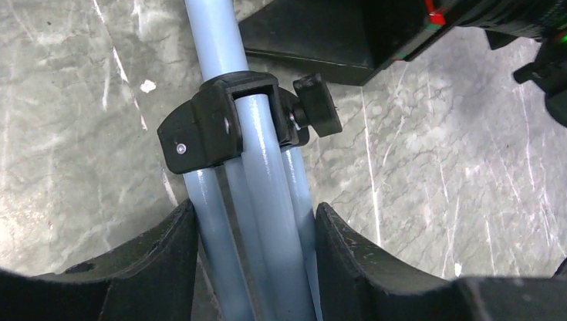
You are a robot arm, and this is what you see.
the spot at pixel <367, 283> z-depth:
61 mm
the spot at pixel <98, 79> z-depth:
148 mm
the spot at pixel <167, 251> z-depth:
89 mm
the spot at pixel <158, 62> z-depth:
164 mm
